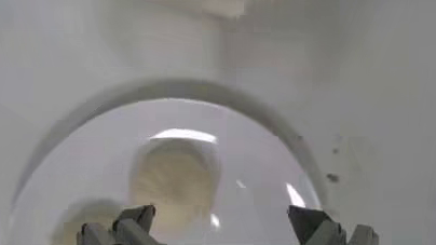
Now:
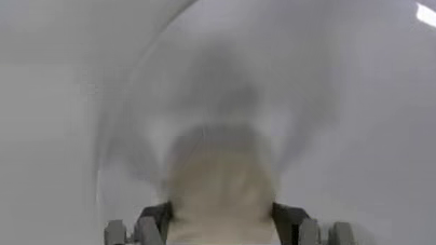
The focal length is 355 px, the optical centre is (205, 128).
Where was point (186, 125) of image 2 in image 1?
[80, 198]
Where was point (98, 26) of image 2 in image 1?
[30, 116]
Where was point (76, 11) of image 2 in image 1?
[15, 102]
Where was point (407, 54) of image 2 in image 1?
[251, 168]
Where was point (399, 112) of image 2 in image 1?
[242, 208]
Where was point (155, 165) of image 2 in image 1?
[52, 224]
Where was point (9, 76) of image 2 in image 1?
out of view
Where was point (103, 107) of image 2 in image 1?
[22, 174]
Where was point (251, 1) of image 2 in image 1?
[138, 119]
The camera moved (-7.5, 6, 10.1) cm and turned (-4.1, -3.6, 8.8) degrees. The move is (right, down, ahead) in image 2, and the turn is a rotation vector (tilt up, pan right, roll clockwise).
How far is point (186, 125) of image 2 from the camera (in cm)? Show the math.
Match in image 1: (80, 198)
Lens distortion: small
With the camera's turn undone = (80, 198) rotated by (4.1, 3.6, -8.8) degrees = (116, 187)
Parallax in x = 116 - 186 = -70 px
Pixels from centre = 116 - 205 = -89 px
Depth = (focal length × move right - pixels from centre × move ahead) / parallax = (355 × (-7.5) - (-89) × 10.1) / (-70) = (-2662.5 - (-898.9)) / (-70) = -1763.6 / (-70) = 25.2 cm
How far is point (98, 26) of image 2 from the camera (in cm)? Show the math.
Match in image 1: (30, 116)
Lens distortion: small
With the camera's turn undone = (30, 116) rotated by (4.1, 3.6, -8.8) degrees = (55, 116)
Parallax in y = 116 - 26 = 90 px
Pixels from centre = 116 - 128 = -12 px
Depth = (focal length × move down - pixels from centre × move ahead) / parallax = (355 × 6 - (-12) × 10.1) / 90 = (2130 - (-121.2)) / 90 = 2251.2 / 90 = 25.0 cm
